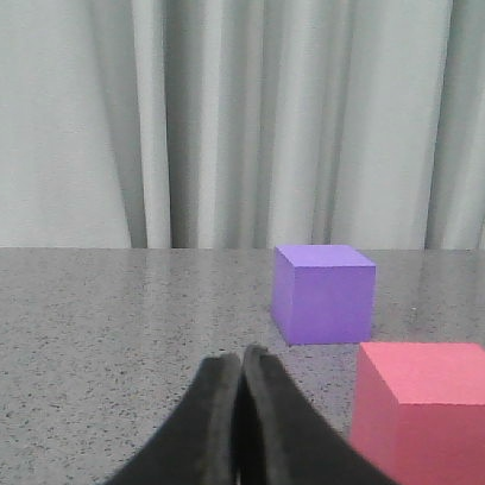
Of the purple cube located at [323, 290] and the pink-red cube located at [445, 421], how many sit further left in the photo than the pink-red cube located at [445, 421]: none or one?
One
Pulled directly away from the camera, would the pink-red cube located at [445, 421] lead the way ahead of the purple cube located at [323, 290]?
No
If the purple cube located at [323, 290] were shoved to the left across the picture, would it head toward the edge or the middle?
The middle
